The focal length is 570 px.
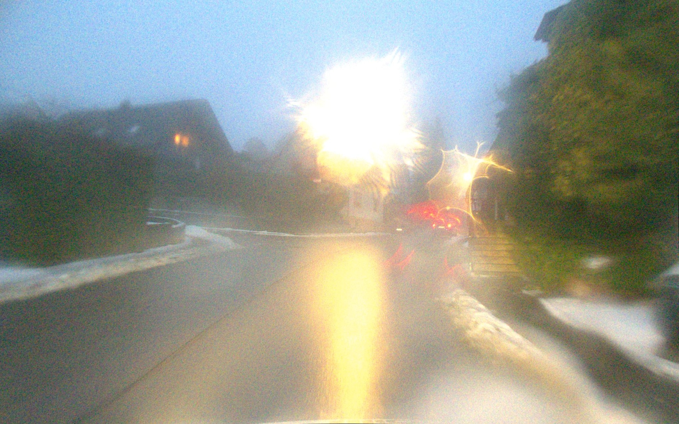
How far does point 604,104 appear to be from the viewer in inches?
368

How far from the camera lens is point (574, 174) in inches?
387

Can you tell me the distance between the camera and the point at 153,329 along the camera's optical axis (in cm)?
711

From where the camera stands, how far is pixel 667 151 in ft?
29.2

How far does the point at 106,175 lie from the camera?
15050 millimetres

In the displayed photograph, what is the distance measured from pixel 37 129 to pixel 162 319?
748 centimetres

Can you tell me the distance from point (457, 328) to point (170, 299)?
488 centimetres

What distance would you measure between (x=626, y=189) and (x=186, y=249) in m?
13.2

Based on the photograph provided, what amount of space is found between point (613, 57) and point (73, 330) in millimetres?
8945

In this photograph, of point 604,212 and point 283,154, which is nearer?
point 604,212

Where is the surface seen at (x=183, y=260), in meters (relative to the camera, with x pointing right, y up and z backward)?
(-4.64, -1.43, -16.35)

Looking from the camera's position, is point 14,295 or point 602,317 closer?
point 602,317

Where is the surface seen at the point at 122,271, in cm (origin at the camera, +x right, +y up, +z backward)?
(-506, -137, -1299)

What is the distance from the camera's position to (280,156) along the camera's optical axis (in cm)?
5312

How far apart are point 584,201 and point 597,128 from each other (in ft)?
5.71

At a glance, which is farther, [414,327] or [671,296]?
[414,327]

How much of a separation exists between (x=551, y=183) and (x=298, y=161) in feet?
143

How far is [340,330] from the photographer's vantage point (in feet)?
24.7

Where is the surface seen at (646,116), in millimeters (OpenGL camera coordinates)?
(4809, 1408, -9098)

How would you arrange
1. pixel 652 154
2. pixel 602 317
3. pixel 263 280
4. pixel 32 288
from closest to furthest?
pixel 602 317 → pixel 652 154 → pixel 32 288 → pixel 263 280

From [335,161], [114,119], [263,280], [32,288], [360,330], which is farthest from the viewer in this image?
[335,161]

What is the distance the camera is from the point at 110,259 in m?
15.2

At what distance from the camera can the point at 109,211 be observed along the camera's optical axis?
15.2m
